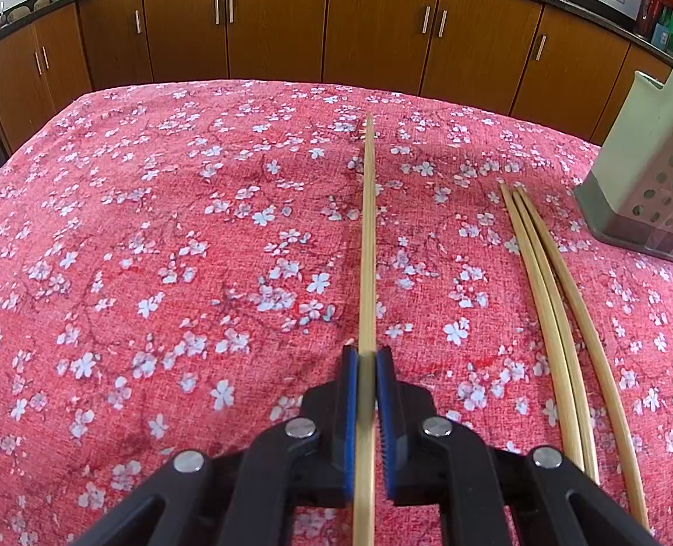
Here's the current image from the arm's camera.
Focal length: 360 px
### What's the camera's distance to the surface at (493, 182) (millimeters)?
Approx. 204 mm.

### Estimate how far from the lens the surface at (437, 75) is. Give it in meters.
Approx. 1.138 m.

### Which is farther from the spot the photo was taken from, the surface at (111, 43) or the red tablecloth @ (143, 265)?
The surface at (111, 43).

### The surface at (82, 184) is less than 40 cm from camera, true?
Yes.

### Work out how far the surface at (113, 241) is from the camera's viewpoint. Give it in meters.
Approx. 0.156 m.

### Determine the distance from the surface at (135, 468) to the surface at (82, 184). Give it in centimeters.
Approx. 18.0 cm.

